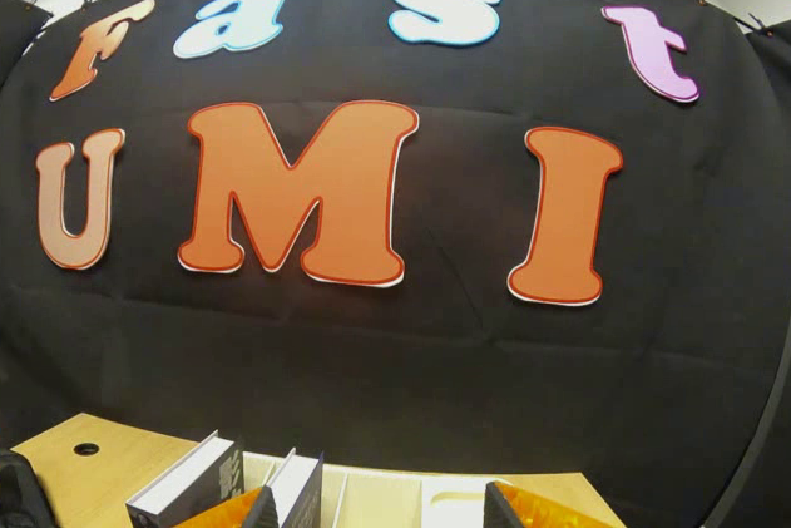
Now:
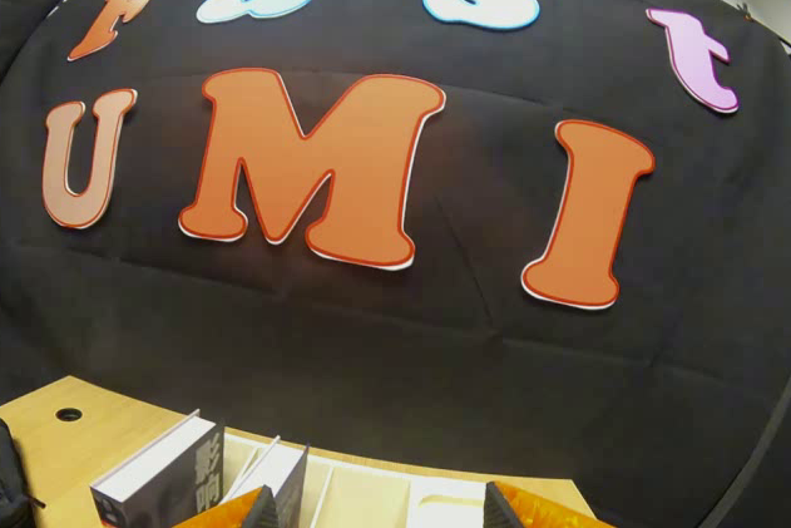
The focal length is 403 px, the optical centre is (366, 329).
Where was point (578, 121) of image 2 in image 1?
[546, 127]
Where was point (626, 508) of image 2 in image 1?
[637, 495]
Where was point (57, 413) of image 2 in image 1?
[74, 448]
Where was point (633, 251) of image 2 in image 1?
[612, 246]
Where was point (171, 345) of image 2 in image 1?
[180, 374]
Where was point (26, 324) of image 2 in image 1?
[35, 363]
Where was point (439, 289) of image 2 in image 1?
[431, 300]
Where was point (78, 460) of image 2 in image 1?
[100, 492]
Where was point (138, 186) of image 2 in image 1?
[135, 224]
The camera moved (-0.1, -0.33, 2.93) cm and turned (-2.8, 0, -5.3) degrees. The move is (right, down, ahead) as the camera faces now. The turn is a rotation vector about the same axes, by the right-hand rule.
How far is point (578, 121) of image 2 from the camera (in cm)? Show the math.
Match in image 1: (546, 127)
Lens distortion: too large to triangulate
Depth: about 40.8 cm
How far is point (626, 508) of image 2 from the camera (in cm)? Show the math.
Match in image 1: (637, 495)
Lens distortion: too large to triangulate
Depth: about 62.2 cm
